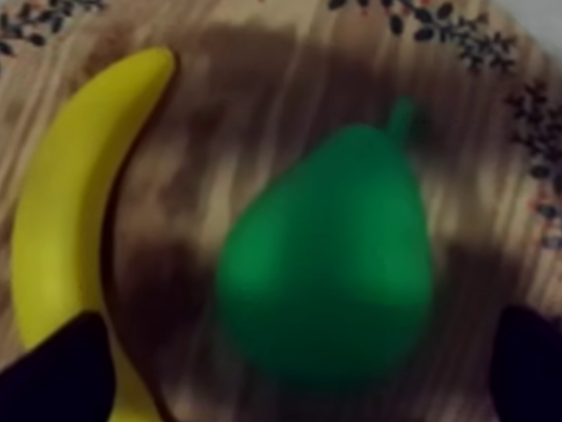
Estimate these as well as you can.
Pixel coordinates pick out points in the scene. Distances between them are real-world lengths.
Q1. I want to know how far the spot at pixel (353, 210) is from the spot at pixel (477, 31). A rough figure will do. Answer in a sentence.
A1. That's roughly 85 mm.

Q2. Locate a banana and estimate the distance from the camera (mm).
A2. (66, 195), 197 mm

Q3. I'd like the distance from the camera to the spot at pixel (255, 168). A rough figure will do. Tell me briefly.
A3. Looks like 222 mm.

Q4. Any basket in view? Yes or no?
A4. No.

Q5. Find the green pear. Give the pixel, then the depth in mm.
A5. (329, 276), 168 mm

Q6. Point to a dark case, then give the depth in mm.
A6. I can't find the dark case in this picture.

